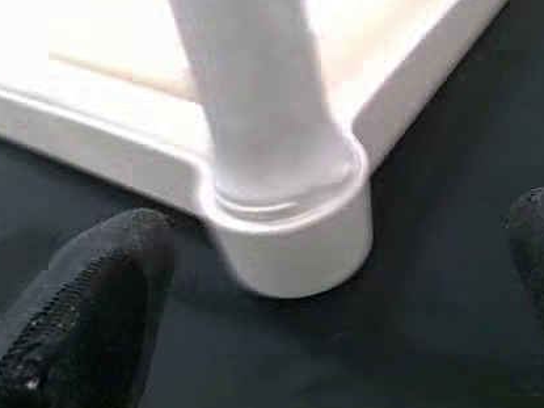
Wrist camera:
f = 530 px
Distance of pixel (387,63) from the lens (centimeters)? Number only. 20.5
Tell me whether pixel (83,295) is closer to the camera than pixel (382,366). (yes/no) Yes
Tell me how far into the scene pixel (325,332) sits, measured from the camera. I need it in centimeters. Number only. 16.5
Where along the depth axis is pixel (244,193), counting from the camera (centimeters)? Number only. 15.3
Tell me the distance from the viewpoint to pixel (9,314). I need it in centimeters. Number only. 7.1
what is distance between pixel (387,63) and pixel (325,332)
I need it in centimeters. Number only. 10.6
distance pixel (9,314) and pixel (199,12)
I need it in centimeters. Number only. 8.0
